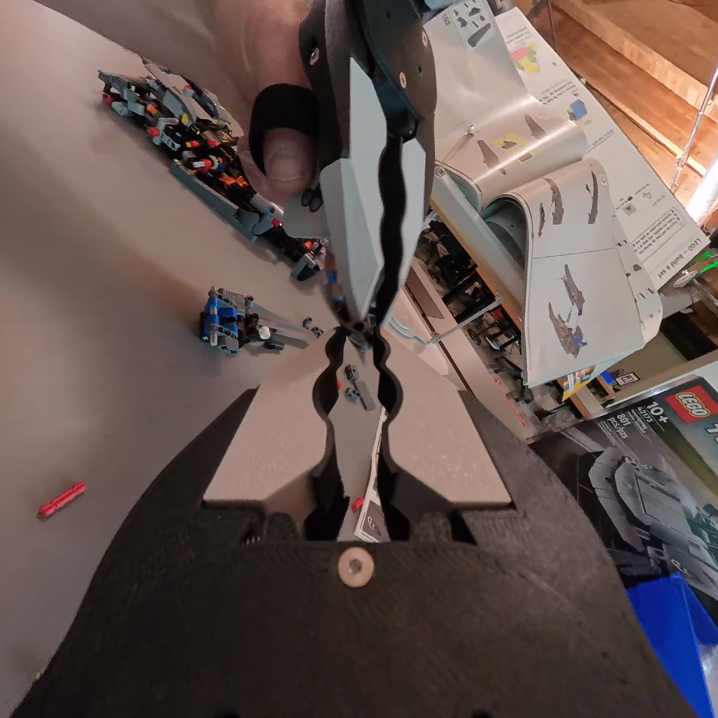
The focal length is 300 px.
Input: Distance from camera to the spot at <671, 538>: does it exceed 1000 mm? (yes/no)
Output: No.
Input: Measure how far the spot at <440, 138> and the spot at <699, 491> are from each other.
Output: 566 mm.
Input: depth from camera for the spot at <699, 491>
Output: 396 mm.
